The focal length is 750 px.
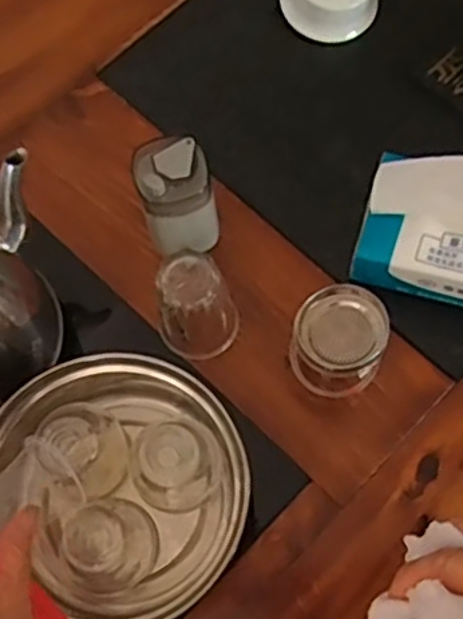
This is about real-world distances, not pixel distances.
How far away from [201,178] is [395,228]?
0.459 feet

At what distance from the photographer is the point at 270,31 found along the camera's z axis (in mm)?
664

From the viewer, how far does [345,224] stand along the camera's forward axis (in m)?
0.59

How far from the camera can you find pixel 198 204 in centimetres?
52.6

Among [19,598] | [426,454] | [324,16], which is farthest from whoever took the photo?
[324,16]

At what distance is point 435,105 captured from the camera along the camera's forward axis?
0.63m

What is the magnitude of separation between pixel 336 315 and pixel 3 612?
0.27m

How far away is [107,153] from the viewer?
0.62 m

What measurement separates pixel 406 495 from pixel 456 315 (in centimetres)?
13.9

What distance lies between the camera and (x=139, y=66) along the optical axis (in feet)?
2.17

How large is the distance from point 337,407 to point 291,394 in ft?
0.12

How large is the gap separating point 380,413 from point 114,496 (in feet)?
0.64

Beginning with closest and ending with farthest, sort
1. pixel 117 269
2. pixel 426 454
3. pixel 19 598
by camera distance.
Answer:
pixel 19 598
pixel 426 454
pixel 117 269

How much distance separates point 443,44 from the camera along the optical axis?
64.2 centimetres

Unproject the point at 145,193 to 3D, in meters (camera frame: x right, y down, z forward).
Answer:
(-0.058, -0.078, 0.514)

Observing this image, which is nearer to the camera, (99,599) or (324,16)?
(99,599)

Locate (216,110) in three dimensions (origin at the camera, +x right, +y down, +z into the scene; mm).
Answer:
(-13, -167, 643)

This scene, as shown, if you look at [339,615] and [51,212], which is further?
[51,212]

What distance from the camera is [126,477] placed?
1.598 ft

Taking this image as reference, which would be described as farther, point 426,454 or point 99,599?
point 426,454

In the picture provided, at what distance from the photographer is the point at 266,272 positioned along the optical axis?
58.0 cm

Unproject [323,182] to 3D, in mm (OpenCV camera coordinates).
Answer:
(73, -101, 605)

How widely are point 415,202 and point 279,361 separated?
0.15m
